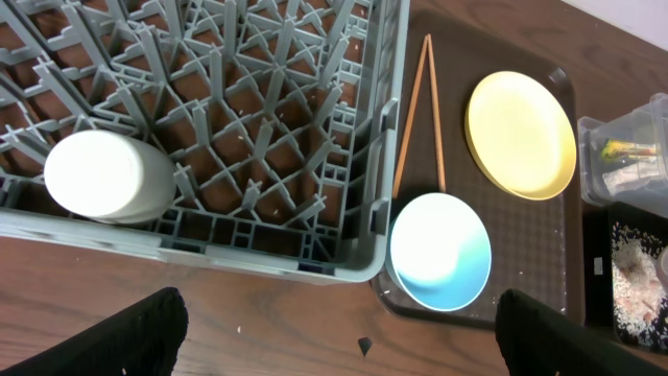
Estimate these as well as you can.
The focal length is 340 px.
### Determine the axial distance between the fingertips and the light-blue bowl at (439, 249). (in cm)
25.0 centimeters

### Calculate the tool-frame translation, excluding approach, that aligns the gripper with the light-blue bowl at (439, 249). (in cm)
11.9 centimeters right, then 16.2 centimeters down

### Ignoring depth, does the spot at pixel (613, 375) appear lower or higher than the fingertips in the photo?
Lower

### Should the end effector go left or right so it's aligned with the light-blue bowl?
Right

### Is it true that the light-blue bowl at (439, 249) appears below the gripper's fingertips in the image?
No

